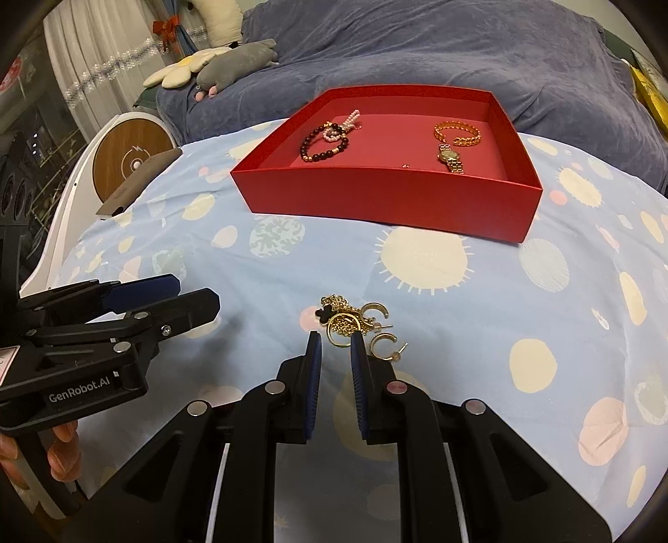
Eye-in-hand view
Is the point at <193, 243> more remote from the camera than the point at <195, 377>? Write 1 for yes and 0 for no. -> 1
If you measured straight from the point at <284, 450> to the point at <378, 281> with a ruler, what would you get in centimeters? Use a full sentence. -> The estimated distance from the point at <378, 281> to the point at <284, 450> is 11.7 centimetres.
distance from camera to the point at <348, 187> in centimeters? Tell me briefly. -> The scene depth at the point at <348, 187> is 17.5 centimetres.
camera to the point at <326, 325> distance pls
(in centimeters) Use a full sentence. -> The z-distance from the camera to the point at <326, 325> is 15.3 centimetres.
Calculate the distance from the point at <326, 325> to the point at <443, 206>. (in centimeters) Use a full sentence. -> The distance from the point at <326, 325> to the point at <443, 206> is 10.9 centimetres.
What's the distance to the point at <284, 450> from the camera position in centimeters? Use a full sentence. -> The distance between the lens and the point at <284, 450> is 11.1 centimetres.
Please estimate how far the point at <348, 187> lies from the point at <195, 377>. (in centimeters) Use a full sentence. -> The direct distance between the point at <348, 187> and the point at <195, 377> works out to 17.0 centimetres.
